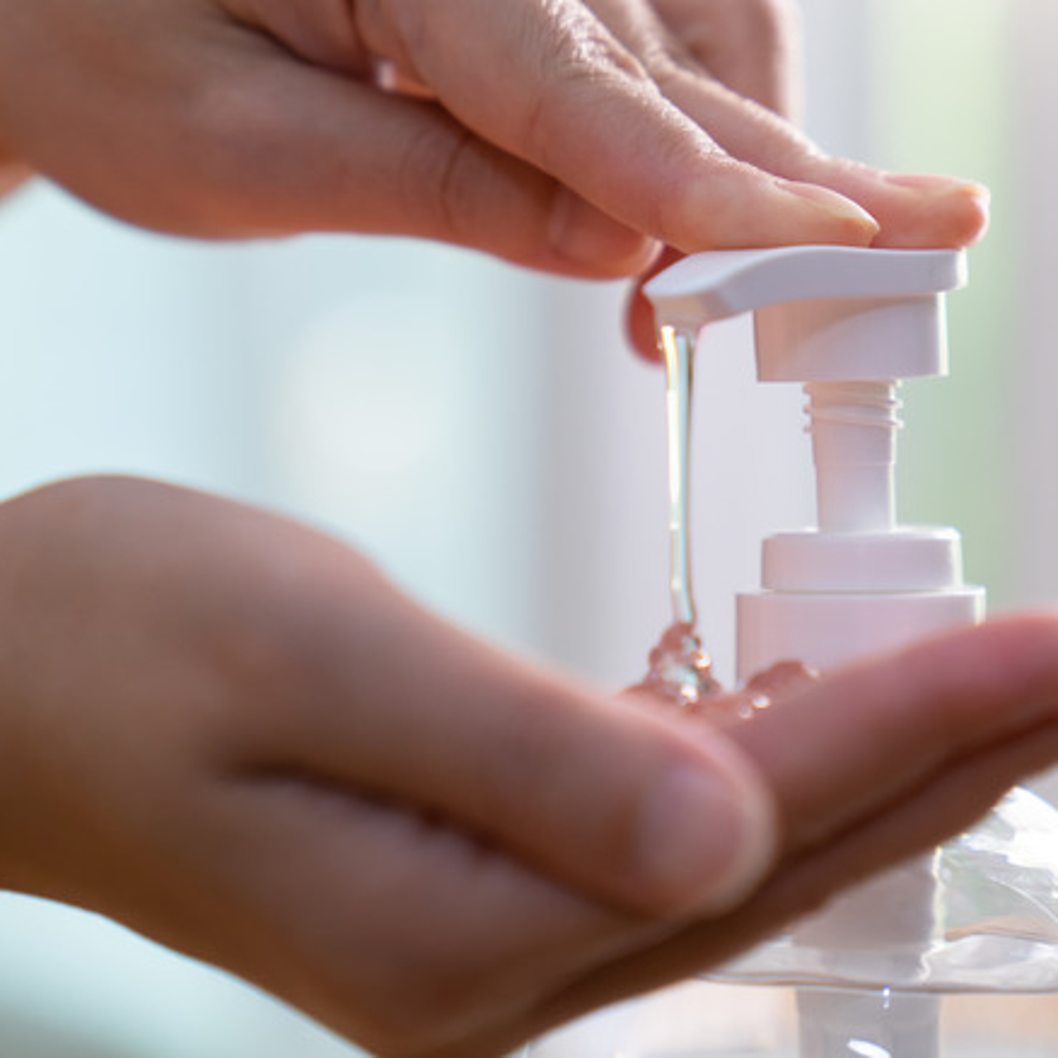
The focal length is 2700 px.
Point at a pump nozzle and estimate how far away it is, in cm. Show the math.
Position in the image: (820, 307)
Opposite edges: (643, 291), (940, 317)
Size in pixels = √((940 − 643)² + (317 − 291)²) = 298 px
Real size ≈ 3.9 cm
Distance from the camera = focal length × real size / size in pixels = 2700 × 3.9 / 298 = 35.3 cm
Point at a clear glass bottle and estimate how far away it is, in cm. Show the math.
Position in the image: (824, 609)
Opposite edges: (795, 247), (955, 1051)
Size in pixels = √((955 − 795)² + (1051 − 247)²) = 820 px
Real size ≈ 11.0 cm
Distance from the camera = focal length × real size / size in pixels = 2700 × 11.0 / 820 = 36.2 cm
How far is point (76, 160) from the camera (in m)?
0.475
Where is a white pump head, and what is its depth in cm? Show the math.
Position in the image: (849, 440)
Opposite edges: (810, 247), (868, 653)
Size in pixels = √((868 − 810)² + (653 − 247)²) = 410 px
Real size ≈ 5.4 cm
Distance from the camera = focal length × real size / size in pixels = 2700 × 5.4 / 410 = 35.6 cm
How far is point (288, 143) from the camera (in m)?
0.455
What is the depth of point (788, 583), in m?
0.359
